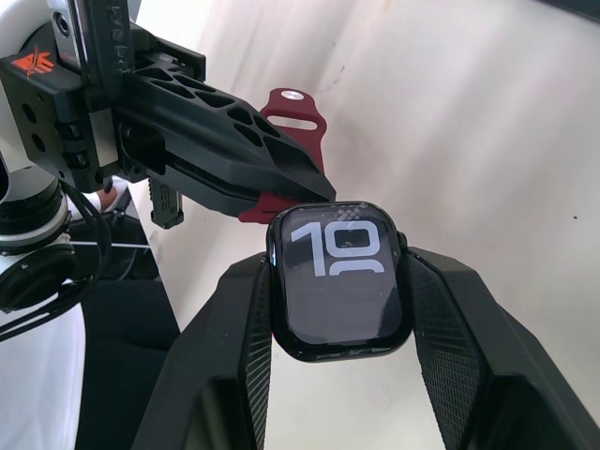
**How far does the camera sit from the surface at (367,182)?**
About 18 centimeters

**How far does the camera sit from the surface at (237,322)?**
About 7 centimeters

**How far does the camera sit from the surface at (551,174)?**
About 12 centimeters

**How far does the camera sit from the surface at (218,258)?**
About 28 centimeters

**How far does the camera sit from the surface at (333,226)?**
About 10 centimeters

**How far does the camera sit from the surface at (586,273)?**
About 11 centimeters

